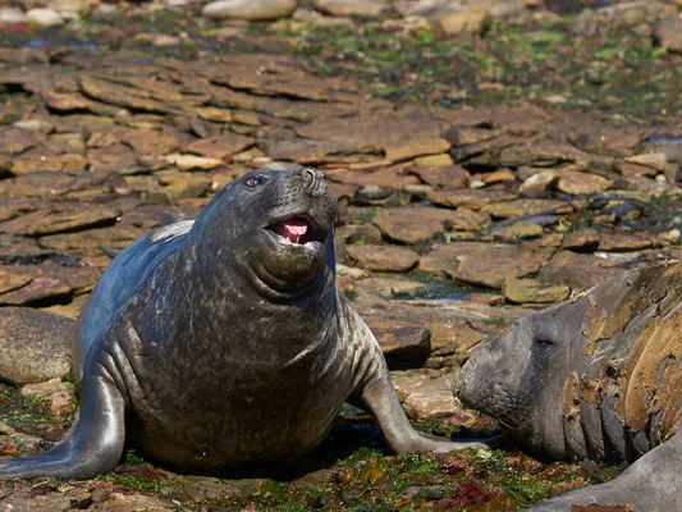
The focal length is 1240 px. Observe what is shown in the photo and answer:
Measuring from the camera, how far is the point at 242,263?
20.5 ft

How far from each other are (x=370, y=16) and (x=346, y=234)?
11.8 metres

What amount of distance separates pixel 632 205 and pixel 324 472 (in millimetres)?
7536

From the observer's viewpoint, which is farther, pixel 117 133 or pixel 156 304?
pixel 117 133

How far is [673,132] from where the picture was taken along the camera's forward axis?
16380mm

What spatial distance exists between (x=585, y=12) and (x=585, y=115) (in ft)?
21.5

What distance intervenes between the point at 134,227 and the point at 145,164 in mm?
2776

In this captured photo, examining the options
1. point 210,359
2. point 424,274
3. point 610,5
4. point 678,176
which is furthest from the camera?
point 610,5

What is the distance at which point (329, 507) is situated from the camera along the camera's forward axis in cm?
641

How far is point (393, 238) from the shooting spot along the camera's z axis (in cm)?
1272

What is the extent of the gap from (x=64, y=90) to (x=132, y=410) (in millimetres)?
12118

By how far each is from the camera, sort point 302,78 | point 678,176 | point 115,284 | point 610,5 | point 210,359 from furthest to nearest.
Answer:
point 610,5
point 302,78
point 678,176
point 115,284
point 210,359

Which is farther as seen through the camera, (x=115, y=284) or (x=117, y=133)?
(x=117, y=133)

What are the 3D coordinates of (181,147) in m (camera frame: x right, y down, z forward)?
(-2.06, -1.39, 16.04)

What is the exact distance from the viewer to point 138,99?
695 inches

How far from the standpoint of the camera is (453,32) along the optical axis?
22216 millimetres

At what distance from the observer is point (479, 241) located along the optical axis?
12.7 meters

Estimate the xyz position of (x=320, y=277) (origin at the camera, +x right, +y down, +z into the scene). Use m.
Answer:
(-0.11, 0.11, 6.38)

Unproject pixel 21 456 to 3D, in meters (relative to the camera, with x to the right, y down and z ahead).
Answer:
(-1.76, 1.10, 6.87)

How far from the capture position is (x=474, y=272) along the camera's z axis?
11426mm

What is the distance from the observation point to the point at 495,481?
22.0ft

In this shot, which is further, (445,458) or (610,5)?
(610,5)

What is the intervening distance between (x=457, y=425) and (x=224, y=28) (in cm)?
1582
